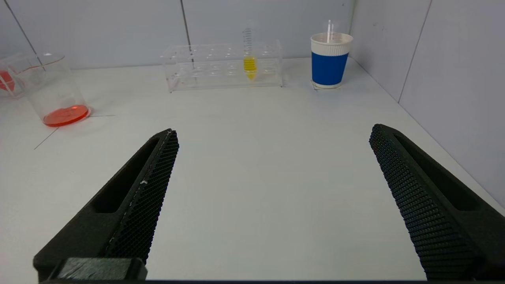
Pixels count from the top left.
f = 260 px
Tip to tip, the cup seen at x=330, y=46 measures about 4.2 in.
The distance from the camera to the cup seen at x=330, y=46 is 17.8 in.
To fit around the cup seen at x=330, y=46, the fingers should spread 2.5 in.
